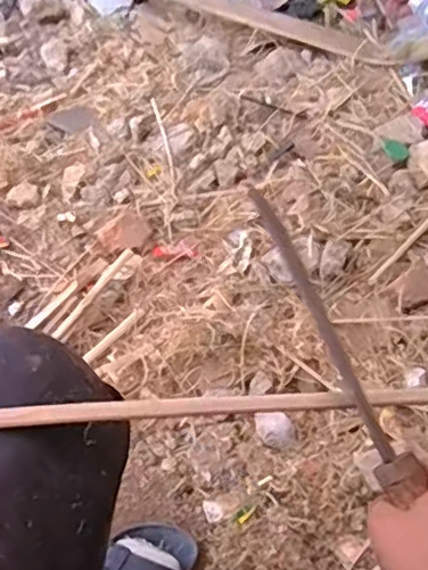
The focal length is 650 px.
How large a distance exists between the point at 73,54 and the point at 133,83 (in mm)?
138

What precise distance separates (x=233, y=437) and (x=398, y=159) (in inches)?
21.79

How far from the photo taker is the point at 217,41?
51.33 inches

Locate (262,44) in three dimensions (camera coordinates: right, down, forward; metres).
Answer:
(0.093, -0.438, 1.296)

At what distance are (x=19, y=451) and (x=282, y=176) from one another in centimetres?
76.8

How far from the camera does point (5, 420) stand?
406 millimetres

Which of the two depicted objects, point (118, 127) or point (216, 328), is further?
point (118, 127)

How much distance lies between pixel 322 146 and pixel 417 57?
0.803ft

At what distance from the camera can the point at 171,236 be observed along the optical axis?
1.029m

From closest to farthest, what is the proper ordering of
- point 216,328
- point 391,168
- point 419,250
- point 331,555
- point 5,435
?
point 5,435 → point 331,555 → point 216,328 → point 419,250 → point 391,168

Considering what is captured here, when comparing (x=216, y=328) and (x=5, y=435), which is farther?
(x=216, y=328)

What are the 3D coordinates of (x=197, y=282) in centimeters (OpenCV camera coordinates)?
(-2.3, 0.0, 97.0)

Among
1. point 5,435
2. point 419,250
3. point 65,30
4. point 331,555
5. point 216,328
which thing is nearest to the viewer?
point 5,435

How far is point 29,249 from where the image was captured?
106.0cm

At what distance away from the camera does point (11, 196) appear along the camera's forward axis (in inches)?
43.35

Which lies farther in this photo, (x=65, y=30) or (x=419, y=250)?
(x=65, y=30)

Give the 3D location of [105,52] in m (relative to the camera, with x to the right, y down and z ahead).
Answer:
(-0.197, -0.417, 1.291)

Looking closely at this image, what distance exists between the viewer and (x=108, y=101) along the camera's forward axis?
3.987ft

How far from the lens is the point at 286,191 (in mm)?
1059

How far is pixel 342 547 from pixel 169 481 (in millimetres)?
230

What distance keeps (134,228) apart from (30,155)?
24.8 cm

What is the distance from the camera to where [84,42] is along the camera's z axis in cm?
129.4

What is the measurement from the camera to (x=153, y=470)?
80.5 cm
